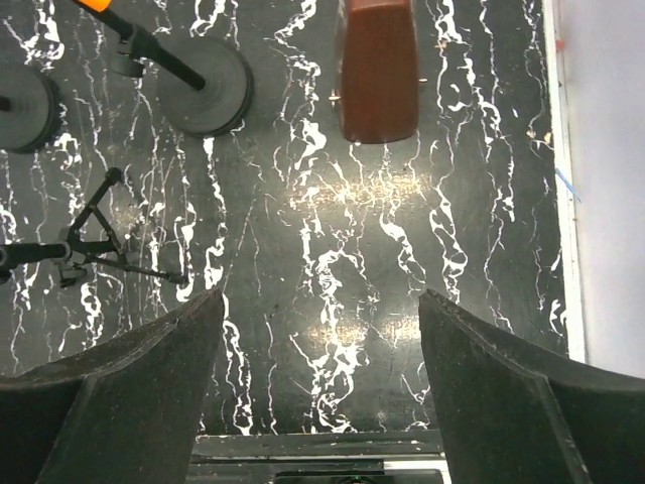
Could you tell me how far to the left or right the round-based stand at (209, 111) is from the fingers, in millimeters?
130 millimeters left
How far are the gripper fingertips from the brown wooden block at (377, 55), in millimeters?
222 millimeters
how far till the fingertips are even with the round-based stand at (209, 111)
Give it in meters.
0.329 meters
